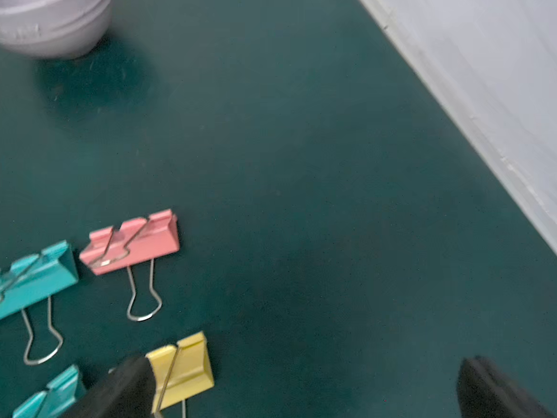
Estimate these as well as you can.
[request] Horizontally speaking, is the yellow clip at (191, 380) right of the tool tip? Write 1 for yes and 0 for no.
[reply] 0
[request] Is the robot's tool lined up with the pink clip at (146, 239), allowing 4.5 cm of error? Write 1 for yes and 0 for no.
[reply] 0
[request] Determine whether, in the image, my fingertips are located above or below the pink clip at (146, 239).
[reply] below
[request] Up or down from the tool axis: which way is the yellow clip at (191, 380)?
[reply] down
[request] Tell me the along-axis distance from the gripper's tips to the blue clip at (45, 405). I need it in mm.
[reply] roughly 42 mm
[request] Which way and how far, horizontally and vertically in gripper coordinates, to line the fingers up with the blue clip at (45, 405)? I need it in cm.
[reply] 13.5 cm to the left and 8.2 cm down
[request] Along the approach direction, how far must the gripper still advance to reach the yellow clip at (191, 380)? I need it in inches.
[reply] roughly 2.1 in
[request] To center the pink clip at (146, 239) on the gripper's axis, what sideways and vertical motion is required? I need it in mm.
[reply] 101 mm to the left and 31 mm down
